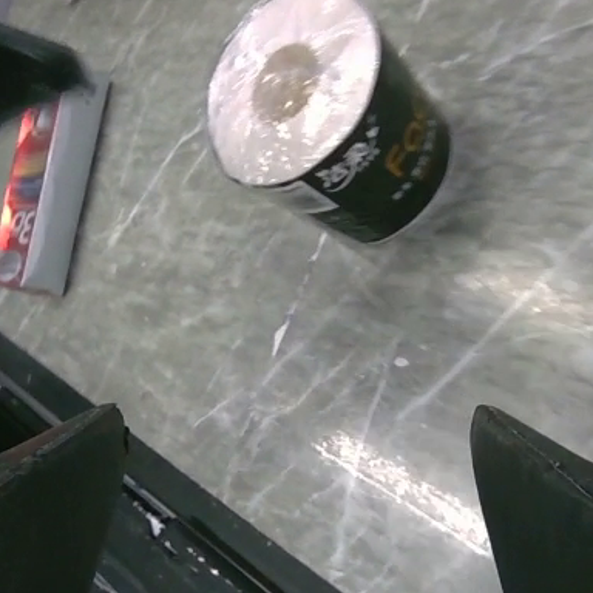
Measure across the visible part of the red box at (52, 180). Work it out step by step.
Real span ≈ 6.7 cm
Opposite edges: (10, 171), (87, 189)
Span in the image = √((87 − 10)² + (189 − 171)²) = 79 px
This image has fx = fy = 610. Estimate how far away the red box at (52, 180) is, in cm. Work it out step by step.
Distance = focal length × real span / span in the image = 610 × 6.7 / 79 = 51.7 cm
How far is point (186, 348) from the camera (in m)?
0.436
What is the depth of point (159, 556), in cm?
41.9
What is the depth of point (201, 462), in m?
0.414
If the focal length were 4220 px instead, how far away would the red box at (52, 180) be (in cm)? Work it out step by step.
Distance = focal length × real span / span in the image = 4220 × 6.7 / 79 = 357.9 cm
